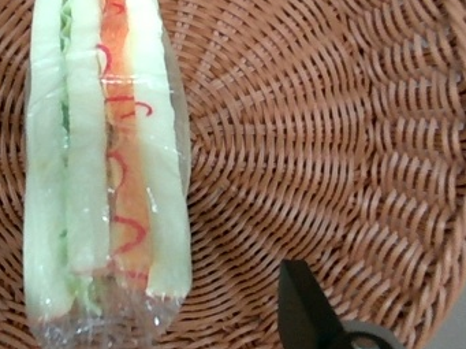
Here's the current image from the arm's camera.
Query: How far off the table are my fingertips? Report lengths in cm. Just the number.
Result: 11.5
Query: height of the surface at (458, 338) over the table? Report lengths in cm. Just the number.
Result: 0.0
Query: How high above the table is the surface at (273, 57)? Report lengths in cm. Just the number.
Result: 1.7
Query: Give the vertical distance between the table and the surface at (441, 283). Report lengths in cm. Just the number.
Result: 6.1
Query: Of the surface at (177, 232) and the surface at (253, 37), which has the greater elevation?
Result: surface at (177, 232)
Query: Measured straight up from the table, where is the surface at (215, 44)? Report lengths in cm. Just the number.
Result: 1.5
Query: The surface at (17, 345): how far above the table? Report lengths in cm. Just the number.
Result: 2.9
